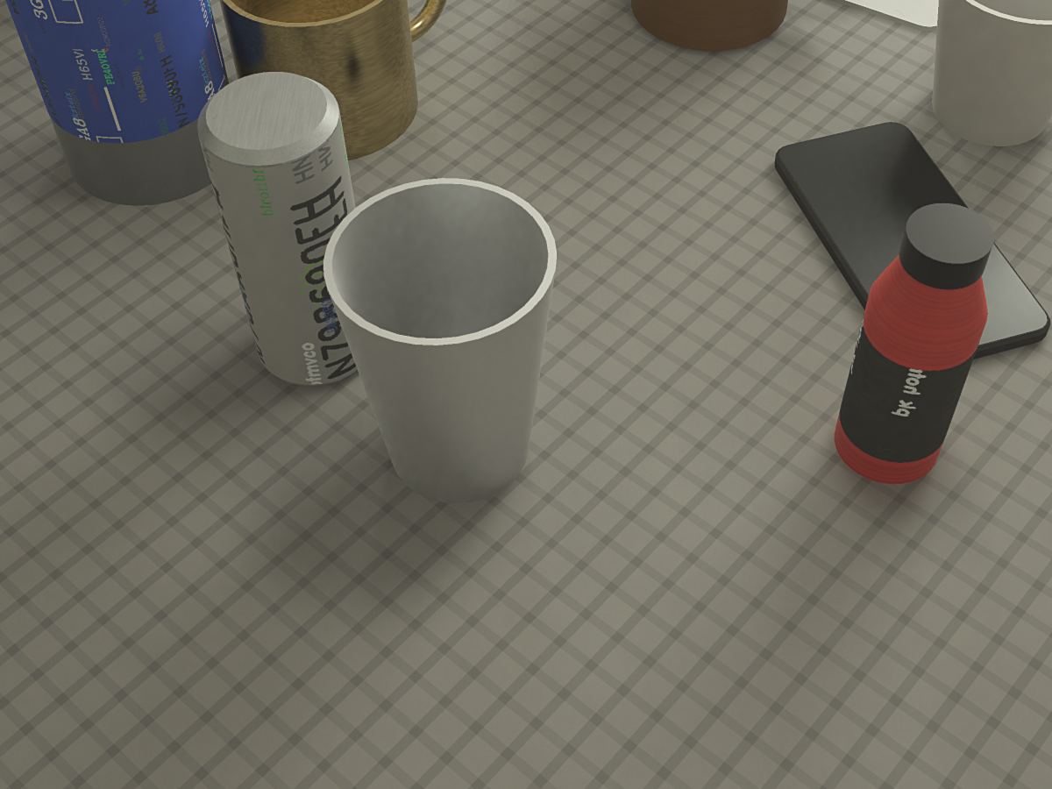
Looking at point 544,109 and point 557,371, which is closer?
point 557,371

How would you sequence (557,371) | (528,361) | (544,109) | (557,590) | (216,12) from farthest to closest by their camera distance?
(216,12) > (544,109) > (557,371) > (557,590) > (528,361)

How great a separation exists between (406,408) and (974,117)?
0.35 meters

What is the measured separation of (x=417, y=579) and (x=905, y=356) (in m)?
0.20

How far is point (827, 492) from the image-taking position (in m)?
0.55

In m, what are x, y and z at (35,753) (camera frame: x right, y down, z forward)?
(-0.177, 0.130, 0.489)

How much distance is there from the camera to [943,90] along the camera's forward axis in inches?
26.63

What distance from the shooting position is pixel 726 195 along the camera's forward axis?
2.176 feet

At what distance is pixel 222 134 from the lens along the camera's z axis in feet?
1.63

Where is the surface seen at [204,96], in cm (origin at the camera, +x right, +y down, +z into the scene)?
(-15.3, -14.2, 64.6)

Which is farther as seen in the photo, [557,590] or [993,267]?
[993,267]

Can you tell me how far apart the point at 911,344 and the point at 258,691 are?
0.27 metres

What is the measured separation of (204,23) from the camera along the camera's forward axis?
62.9 cm

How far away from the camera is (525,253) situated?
0.51 m

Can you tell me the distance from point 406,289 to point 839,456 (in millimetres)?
192

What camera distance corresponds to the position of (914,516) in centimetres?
54.3

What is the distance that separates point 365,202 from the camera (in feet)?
1.65
